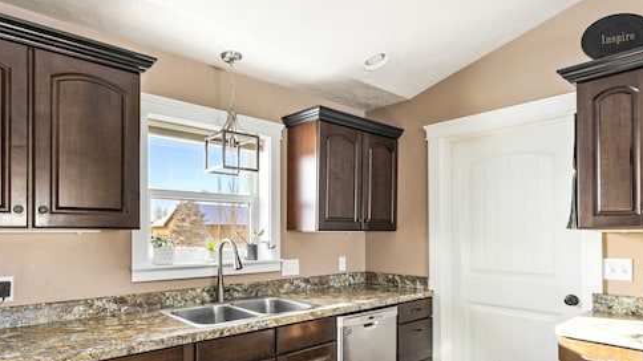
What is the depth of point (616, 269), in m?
2.432
